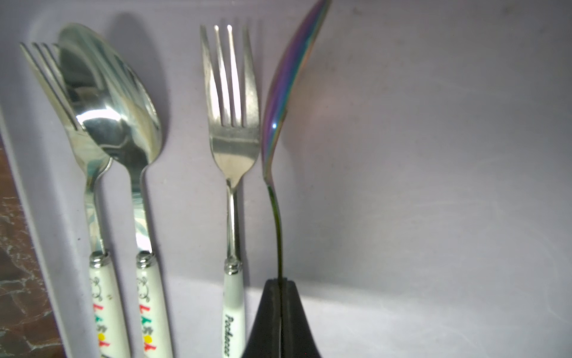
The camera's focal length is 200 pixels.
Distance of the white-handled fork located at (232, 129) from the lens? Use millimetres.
90 millimetres
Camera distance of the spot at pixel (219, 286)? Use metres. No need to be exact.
0.11 metres
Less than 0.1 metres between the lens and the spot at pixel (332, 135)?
yes
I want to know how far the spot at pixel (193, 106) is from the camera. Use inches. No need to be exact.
4 inches
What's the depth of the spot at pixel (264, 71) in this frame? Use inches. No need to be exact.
3 inches
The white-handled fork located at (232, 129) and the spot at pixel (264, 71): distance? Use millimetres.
27 millimetres
